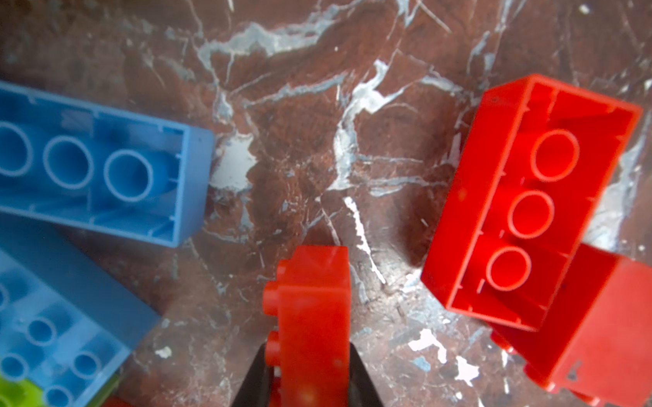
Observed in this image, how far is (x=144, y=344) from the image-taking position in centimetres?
10.0

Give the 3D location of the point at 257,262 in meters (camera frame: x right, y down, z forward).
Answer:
(-0.026, 0.021, 0.098)

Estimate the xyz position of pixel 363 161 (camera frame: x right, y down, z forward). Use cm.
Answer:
(1.3, -1.4, 9.4)

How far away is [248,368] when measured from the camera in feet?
0.346

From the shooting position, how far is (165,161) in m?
0.074

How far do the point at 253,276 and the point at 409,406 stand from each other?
8.8cm

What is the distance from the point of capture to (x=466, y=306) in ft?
0.270

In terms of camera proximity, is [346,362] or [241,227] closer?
[346,362]

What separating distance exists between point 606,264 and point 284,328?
89 mm

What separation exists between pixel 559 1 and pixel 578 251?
0.074 meters

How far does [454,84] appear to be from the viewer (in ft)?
0.304

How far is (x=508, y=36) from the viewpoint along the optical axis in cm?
9.1

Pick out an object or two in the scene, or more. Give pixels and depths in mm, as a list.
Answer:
- small red plastic brick (311, 309): 68 mm

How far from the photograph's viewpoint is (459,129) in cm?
9.5

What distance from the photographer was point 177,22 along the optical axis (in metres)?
0.081

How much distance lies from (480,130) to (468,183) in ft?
0.052

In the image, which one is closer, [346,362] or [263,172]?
[346,362]

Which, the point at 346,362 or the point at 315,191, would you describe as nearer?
the point at 346,362
